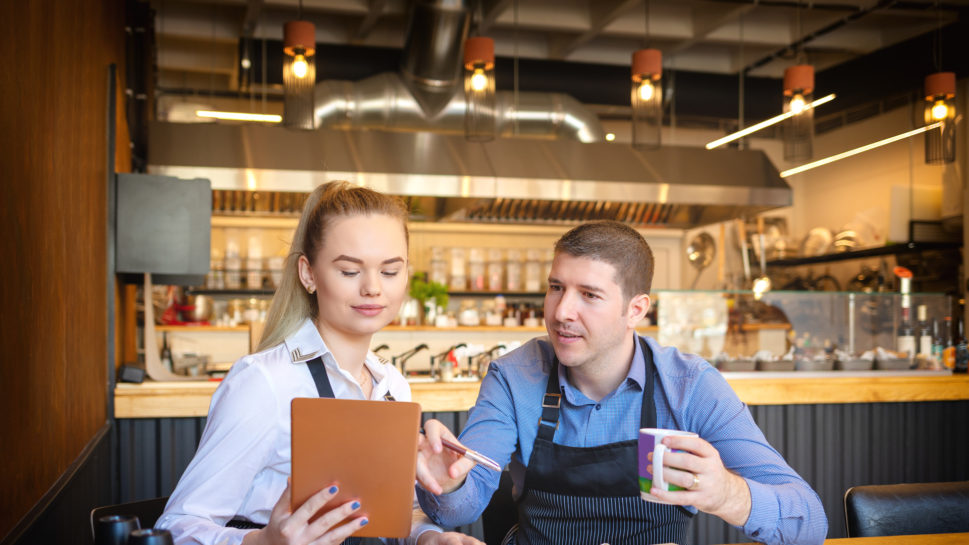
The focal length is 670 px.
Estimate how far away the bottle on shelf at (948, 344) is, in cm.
371.3
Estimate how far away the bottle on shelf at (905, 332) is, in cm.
369.3
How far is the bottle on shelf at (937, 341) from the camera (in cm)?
372.9
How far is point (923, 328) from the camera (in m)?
3.71
